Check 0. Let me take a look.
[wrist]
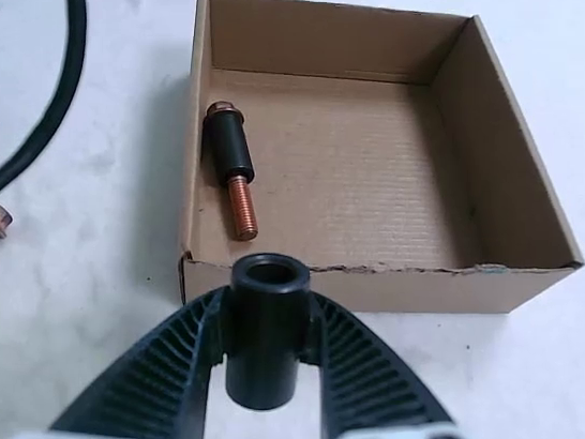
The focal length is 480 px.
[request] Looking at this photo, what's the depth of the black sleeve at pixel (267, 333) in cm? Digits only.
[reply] 12.3
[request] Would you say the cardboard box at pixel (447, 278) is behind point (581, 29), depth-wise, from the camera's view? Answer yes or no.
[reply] No.
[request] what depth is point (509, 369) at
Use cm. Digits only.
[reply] 21.9
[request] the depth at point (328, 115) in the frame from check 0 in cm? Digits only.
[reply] 29.1
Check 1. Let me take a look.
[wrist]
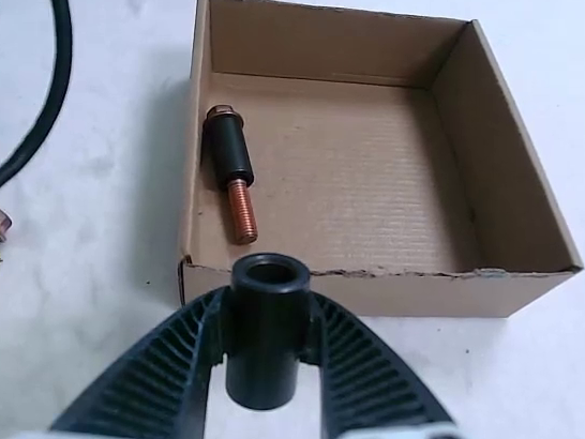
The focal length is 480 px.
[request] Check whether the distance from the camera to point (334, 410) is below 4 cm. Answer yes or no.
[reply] No.
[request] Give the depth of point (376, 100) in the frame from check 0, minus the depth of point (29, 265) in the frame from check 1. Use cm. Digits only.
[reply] 9.3
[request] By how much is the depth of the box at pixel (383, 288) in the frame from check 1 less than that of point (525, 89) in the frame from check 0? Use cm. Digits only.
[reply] 13.8
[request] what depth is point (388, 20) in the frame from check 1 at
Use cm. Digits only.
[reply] 27.4
